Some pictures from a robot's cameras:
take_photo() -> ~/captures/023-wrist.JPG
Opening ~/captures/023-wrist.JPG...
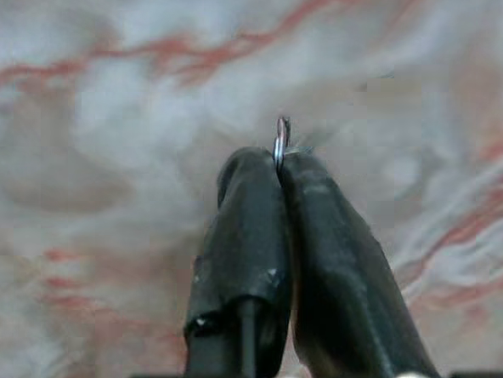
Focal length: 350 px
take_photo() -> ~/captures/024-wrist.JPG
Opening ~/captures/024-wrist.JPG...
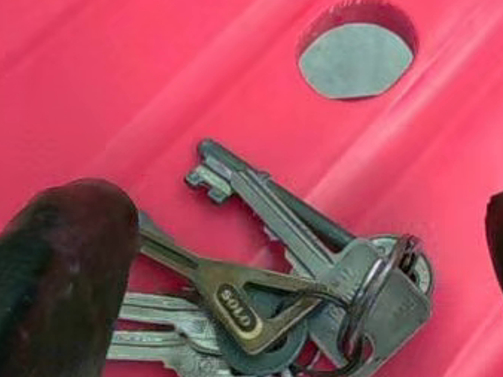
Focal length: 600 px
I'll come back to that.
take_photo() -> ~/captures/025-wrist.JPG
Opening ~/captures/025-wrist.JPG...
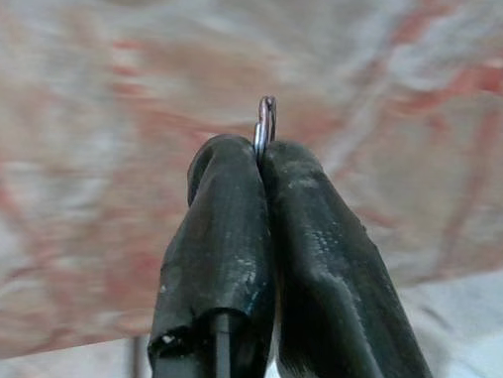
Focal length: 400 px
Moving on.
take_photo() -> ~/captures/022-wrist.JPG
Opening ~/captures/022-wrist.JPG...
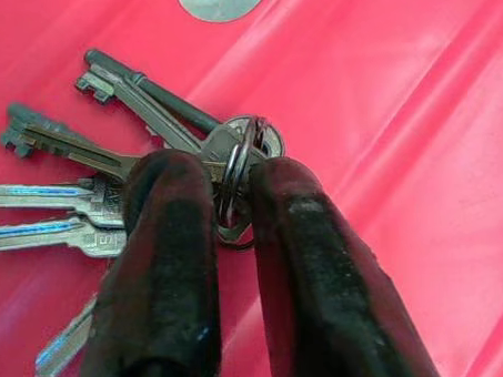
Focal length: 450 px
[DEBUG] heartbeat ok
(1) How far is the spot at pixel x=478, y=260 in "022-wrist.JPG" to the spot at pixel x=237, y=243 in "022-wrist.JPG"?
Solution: 6 centimetres
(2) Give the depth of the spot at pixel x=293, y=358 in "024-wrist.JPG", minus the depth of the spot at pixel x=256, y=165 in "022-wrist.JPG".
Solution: 2 centimetres
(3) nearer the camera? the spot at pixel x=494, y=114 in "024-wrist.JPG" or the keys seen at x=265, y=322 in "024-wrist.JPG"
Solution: the keys seen at x=265, y=322 in "024-wrist.JPG"
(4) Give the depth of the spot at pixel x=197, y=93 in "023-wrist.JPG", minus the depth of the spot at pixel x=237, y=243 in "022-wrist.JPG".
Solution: 3 centimetres
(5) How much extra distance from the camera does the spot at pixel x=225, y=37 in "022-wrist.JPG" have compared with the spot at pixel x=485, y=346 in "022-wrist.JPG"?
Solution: 2 centimetres
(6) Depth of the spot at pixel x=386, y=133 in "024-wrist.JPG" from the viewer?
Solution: 15 centimetres
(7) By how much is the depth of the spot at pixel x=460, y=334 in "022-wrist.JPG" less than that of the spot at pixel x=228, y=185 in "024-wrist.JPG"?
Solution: 3 centimetres
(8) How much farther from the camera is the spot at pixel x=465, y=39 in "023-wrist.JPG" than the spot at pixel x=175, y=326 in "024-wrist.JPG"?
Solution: 3 centimetres
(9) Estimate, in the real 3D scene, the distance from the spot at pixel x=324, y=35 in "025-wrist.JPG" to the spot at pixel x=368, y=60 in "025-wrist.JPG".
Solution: 5 centimetres
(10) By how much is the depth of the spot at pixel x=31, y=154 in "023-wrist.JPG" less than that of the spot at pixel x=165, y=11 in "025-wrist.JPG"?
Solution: 15 centimetres
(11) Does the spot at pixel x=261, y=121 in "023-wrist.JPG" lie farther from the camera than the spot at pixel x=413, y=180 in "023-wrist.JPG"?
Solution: no
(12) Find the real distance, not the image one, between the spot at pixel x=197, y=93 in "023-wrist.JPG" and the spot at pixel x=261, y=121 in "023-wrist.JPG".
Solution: 3 centimetres
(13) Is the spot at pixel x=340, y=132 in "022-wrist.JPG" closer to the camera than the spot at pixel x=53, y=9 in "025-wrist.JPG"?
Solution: yes
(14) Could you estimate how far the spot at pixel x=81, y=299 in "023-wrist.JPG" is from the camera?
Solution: 21 centimetres
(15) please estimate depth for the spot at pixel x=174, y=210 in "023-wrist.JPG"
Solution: 19 centimetres
